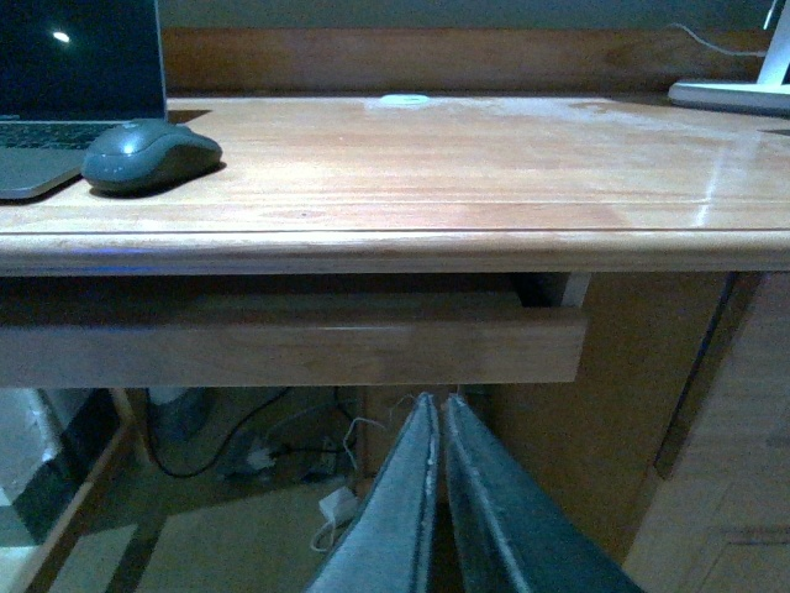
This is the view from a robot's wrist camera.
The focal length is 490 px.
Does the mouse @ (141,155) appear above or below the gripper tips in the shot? above
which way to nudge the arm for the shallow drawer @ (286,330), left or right left
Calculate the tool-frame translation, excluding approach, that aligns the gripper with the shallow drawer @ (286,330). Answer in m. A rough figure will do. 0.08m to the left; 0.10m down
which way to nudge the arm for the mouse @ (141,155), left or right left
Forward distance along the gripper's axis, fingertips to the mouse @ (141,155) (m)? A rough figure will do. roughly 0.24m
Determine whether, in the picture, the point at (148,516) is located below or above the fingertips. below
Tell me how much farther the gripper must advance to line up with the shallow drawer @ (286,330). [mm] roughly 177mm
